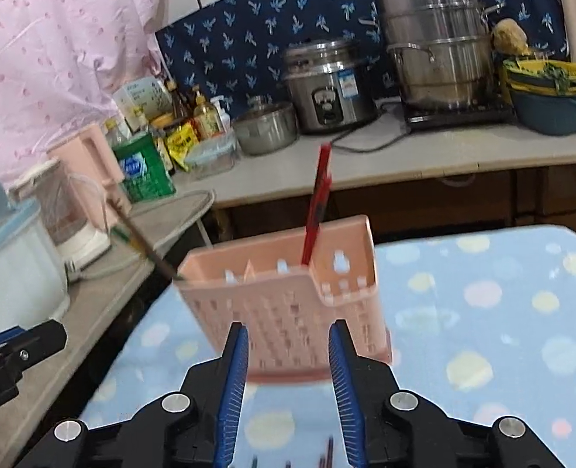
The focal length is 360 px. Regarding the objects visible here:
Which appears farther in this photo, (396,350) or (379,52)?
(379,52)

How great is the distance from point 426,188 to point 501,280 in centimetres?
41.0

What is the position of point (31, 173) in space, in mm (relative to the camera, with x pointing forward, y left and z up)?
(574, 500, 122)

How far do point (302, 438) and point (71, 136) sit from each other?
2.535ft

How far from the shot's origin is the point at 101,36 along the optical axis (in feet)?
3.102

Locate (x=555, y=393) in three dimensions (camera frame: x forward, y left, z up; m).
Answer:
(0.240, -0.245, -0.143)

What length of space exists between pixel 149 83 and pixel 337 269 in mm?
1180

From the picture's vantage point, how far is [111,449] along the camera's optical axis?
0.209ft

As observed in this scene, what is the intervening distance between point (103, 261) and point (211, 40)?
931 mm

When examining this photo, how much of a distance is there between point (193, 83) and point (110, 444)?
55.78 inches

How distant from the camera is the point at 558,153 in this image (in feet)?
1.847

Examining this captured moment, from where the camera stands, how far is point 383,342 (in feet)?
1.111

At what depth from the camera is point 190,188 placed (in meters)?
0.943

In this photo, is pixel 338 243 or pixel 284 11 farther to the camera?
pixel 284 11

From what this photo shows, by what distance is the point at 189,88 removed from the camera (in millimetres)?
1284

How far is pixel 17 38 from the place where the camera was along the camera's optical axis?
2.087ft

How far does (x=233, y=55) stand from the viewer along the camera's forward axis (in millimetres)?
1193

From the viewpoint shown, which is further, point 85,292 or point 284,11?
point 284,11

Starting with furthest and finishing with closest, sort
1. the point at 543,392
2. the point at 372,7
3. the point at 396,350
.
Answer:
1. the point at 372,7
2. the point at 396,350
3. the point at 543,392

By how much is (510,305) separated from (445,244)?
154 mm

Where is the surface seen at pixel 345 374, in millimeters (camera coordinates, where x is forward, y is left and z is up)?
(93, -16, -38)

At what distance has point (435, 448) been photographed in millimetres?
59

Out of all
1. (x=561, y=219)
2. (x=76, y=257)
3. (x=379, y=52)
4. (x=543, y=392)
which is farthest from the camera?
(x=379, y=52)
